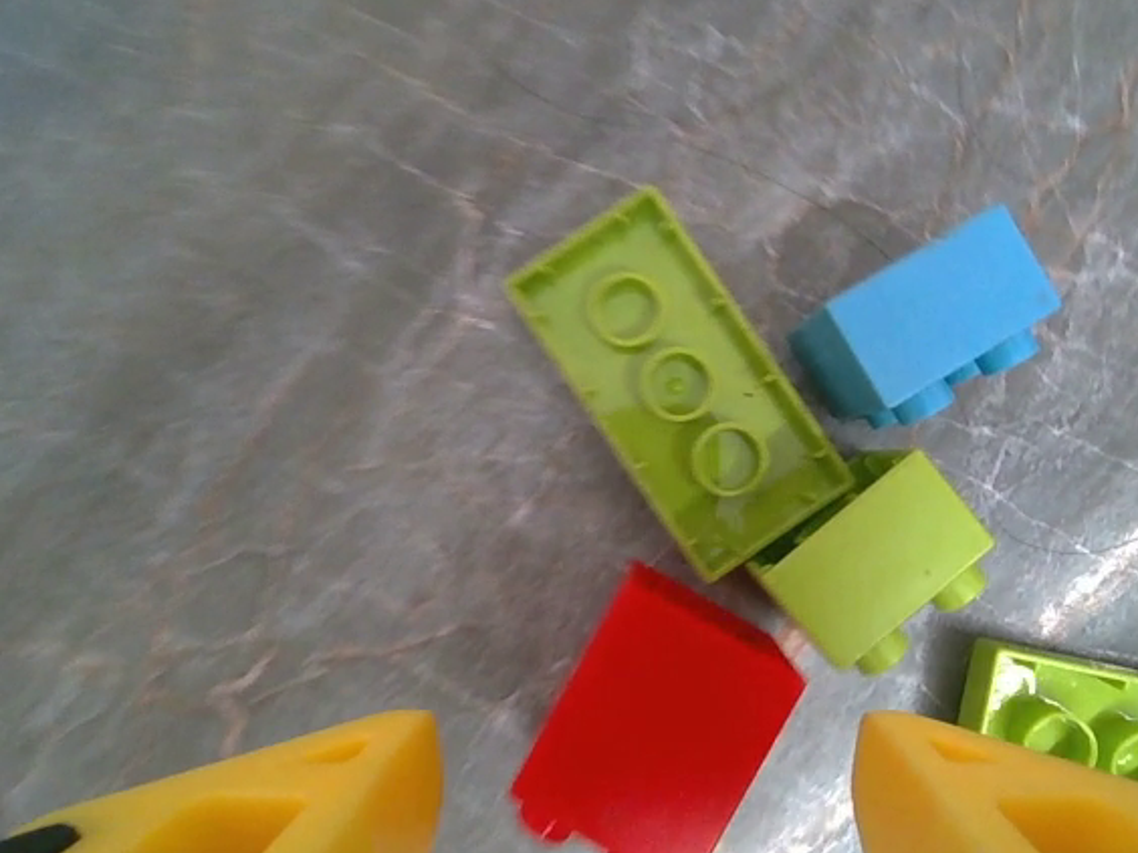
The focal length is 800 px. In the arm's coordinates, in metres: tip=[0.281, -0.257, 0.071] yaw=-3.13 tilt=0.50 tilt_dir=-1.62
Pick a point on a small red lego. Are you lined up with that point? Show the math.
Small red lego: at (678, 698)
Going straight down, the gripper lands at: (642, 691)
Gap right in the image ≈ 0.006 m
Gap up in the image ≈ -0.001 m
Image right, in the arm's axes = (cos(yaw), sin(yaw)) = (cos(-3.13), sin(-3.13)) = (-1.000, -0.012)
Image up, in the arm's axes = (-sin(yaw), cos(yaw)) = (0.012, -1.000)
Move = gap right * image right + gap up * image up = 0.006 * (-1.000, -0.012) + (-0.001) * (0.012, -1.000) = (-0.006, 0.001) m
Goal = tip + move = (0.281, -0.257) + (-0.006, 0.001) = (0.275, -0.256) m
Distance to move = sqrt((-0.006)^2 + 0.001^2) = 0.006 m
Lined up (within 0.02 m)? 0.006 < 0.02, so yes
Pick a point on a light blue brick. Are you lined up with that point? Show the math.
Light blue brick: at (949, 315)
Going straight down, the gripper lands at: (642, 691)
Gap right in the image ≈ 0.048 m
Gap up in the image ≈ 0.056 m
Image right, in the arm's axes = (cos(yaw), sin(yaw)) = (cos(-3.13), sin(-3.13)) = (-1.000, -0.012)
Image up, in the arm's axes = (-sin(yaw), cos(yaw)) = (0.012, -1.000)
Move = gap right * image right + gap up * image up = 0.048 * (-1.000, -0.012) + 0.056 * (0.012, -1.000) = (-0.047, -0.057) m
Goal = tip + move = (0.281, -0.257) + (-0.047, -0.057) = (0.234, -0.314) m
Distance to move = sqrt((-0.047)^2 + (-0.057)^2) = 0.074 m
Lined up (within 0.02 m)? 0.074 >= 0.02, so no
